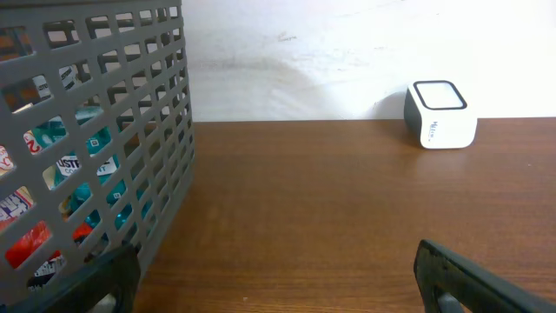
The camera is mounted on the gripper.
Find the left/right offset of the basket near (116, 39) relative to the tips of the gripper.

11.0cm left.

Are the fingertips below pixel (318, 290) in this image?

No.

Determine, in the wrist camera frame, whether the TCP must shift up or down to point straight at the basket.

Up.

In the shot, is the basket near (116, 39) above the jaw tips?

Yes.

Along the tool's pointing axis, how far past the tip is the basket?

13.6cm.

